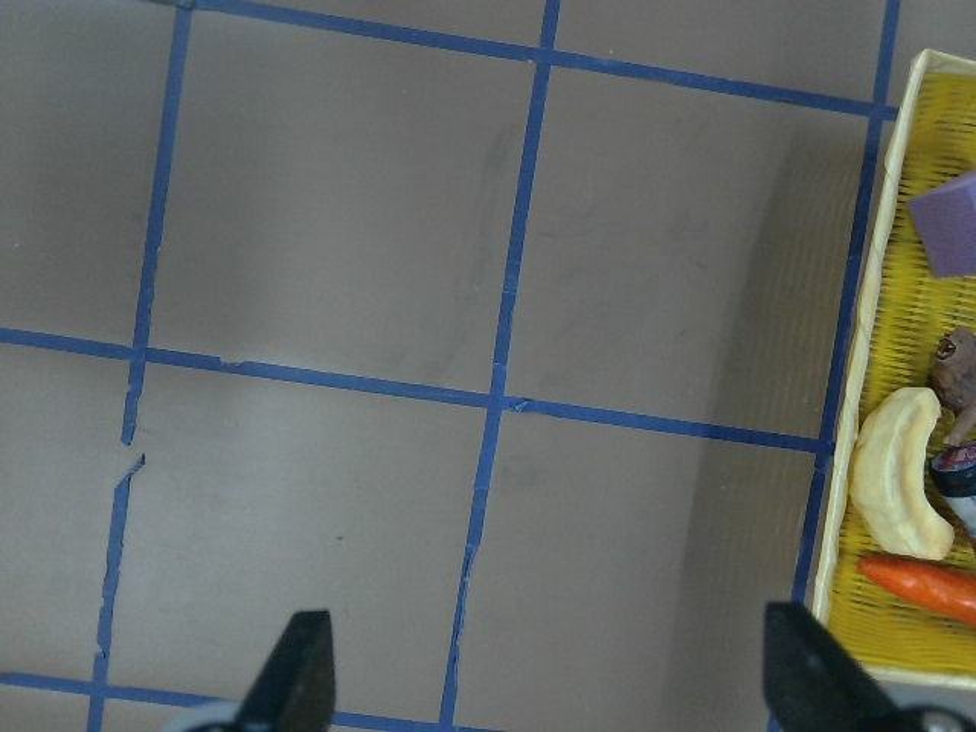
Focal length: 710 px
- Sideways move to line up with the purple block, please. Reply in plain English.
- 0.278 meters to the right or so.
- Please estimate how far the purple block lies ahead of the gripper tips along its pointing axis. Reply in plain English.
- 0.308 meters along the approach axis.
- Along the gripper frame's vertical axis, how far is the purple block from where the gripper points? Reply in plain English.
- That's 0.121 meters up, gripper frame.
